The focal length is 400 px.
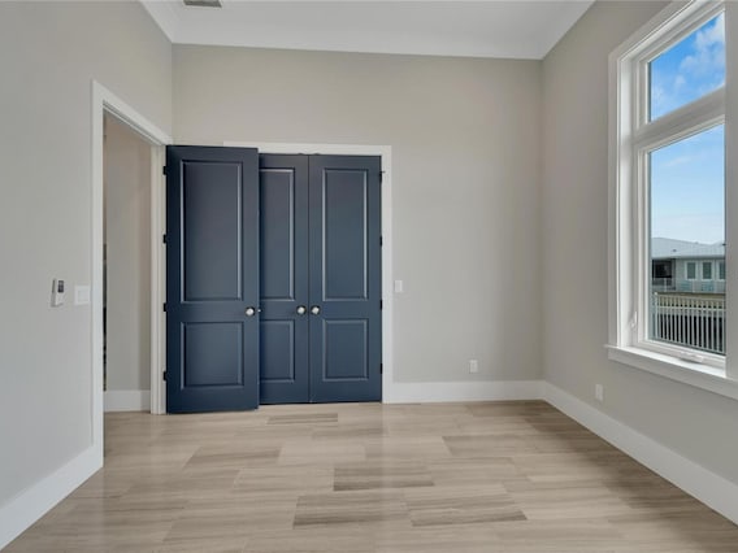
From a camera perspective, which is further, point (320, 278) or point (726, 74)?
point (320, 278)

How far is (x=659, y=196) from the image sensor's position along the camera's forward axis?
2680 millimetres

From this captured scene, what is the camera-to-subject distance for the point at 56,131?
2.20 m

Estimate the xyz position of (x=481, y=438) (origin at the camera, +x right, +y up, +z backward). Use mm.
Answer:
(851, -1226, -3018)

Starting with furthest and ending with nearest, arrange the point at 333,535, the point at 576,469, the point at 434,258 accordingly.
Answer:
the point at 434,258 > the point at 576,469 > the point at 333,535

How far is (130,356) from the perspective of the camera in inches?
145

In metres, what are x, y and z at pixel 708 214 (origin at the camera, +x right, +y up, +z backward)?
(1.94, 0.35, -2.28)

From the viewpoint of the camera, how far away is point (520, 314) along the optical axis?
398 centimetres

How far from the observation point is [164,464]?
2646 millimetres

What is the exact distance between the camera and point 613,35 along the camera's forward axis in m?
2.89

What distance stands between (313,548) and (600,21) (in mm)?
3974

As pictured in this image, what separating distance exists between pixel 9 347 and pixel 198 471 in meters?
1.27

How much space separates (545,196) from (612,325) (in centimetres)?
152

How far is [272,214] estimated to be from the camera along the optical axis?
3.77 meters

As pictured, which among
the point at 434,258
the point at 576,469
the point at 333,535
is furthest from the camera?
the point at 434,258

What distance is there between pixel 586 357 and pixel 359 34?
11.6 ft

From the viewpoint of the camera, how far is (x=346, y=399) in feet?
12.6

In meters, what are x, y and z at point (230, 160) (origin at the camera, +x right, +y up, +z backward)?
(-1.25, 1.05, -3.59)

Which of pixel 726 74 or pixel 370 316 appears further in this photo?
pixel 370 316

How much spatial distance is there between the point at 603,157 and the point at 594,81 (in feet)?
2.12

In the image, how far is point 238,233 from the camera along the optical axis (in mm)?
3607

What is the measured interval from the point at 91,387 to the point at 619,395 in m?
3.56
